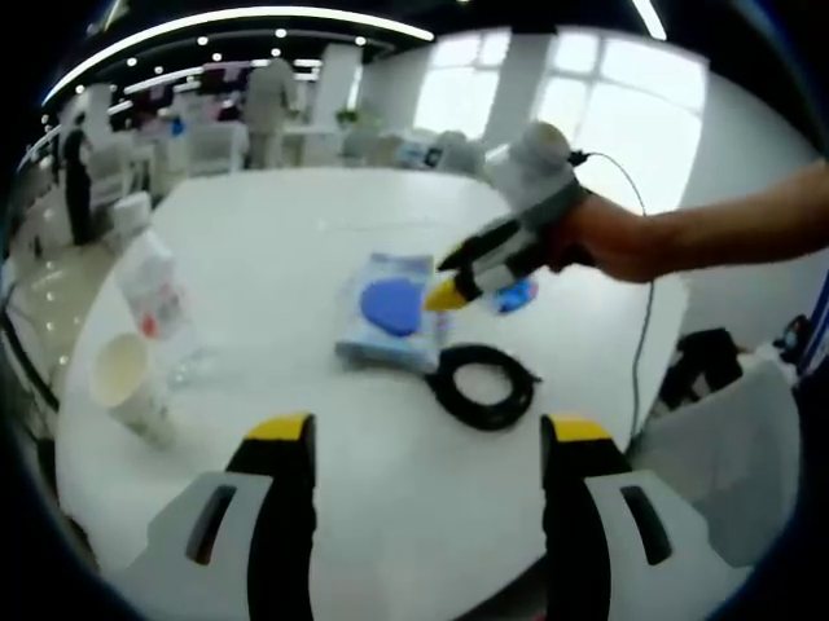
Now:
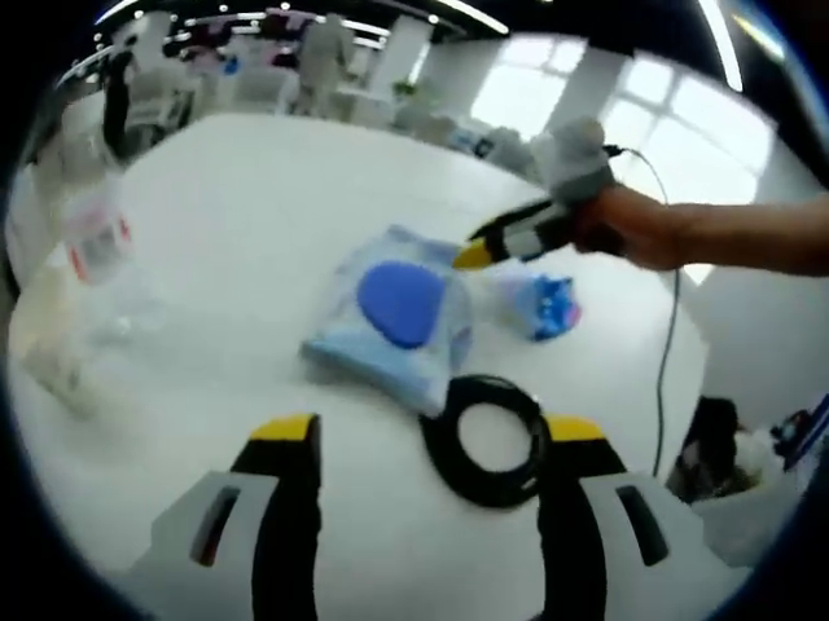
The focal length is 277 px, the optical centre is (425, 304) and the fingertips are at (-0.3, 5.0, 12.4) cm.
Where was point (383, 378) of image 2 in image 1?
[397, 357]
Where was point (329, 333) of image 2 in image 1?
[350, 336]
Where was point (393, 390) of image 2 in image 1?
[404, 363]
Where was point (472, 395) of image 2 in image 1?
[460, 359]
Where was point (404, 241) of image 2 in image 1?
[384, 261]
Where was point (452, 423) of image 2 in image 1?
[449, 378]
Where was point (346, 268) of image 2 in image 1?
[346, 289]
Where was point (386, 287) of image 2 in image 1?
[380, 297]
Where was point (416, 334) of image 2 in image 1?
[410, 325]
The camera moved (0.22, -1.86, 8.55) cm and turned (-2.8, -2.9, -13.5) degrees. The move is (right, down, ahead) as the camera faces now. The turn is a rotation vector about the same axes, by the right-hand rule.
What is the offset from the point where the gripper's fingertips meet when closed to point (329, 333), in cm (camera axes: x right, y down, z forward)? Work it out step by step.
In image 1: (350, 336)
Lens distortion: small
With the camera's turn undone = (350, 336) rotated by (2.8, 2.9, 13.5) degrees = (361, 306)
Disparity in x = 361 - 329 = 32 px
Pixels from centre = 361 - 425 = -64 px
Depth = (focal length · move right - pixels from centre · move ahead) / disparity = (277 · 0.22 - (-64) · 8.55) / 32 = (60.94 - (-547.2)) / 32 = 608.14 / 32 = 19.0 cm
Right of the camera ≈ -6.9 cm
Down from the camera ≈ 2.1 cm
Offset = (right, down, depth) - fingertips = (-6.9, 2.1, 19.0) - (-0.3, 5.0, 12.4) = (-6.6, -2.9, 6.6) cm
Would closing now pinch that exact spot? no
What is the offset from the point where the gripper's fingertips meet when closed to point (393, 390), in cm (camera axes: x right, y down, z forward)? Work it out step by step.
In image 1: (404, 363)
Lens distortion: small
With the camera's turn undone = (404, 363) rotated by (2.8, 2.9, 13.5) degrees = (407, 344)
Disparity in y = 344 - 390 = -46 px
Pixels from centre = 344 - 304 = 40 px
Depth = (focal length · move down - pixels from centre · move ahead) / disparity = (277 · (-1.86) - 40 · 8.55) / (-46) = (-515.22 - 342) / (-46) = -857.22 / (-46) = 18.6 cm
Right of the camera ≈ -2.3 cm
Down from the camera ≈ 6.0 cm
Offset = (right, down, depth) - fingertips = (-2.3, 6.0, 18.6) - (-0.3, 5.0, 12.4) = (-2.0, 1.0, 6.2) cm
Would closing now pinch that exact spot? no
